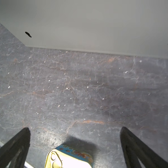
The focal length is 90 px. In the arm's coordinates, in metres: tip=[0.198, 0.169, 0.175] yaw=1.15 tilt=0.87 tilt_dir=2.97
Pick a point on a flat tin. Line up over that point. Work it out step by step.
Flat tin: at (69, 158)
Spot straight below the gripper: (92, 124)
Offset right in the picture ≈ -0.044 m
Offset up in the picture ≈ -0.058 m
Picture right, in the arm's axes = (cos(yaw), sin(yaw)) = (cos(1.15), sin(1.15)) = (0.408, 0.913)
Picture up, in the arm's axes = (-sin(yaw), cos(yaw)) = (-0.913, 0.408)
Move = offset right × picture right + offset up × picture up = -0.044 × (0.408, 0.913) + (-0.058) × (-0.913, 0.408) = (0.035, -0.064) m
Goal = tip + move = (0.198, 0.169) + (0.035, -0.064) = (0.233, 0.105) m
Length of the move = √(0.035² + (-0.064)²) = 0.073 m
Lined up before the move (within 0.02 m)? 0.073 ≥ 0.02, so no
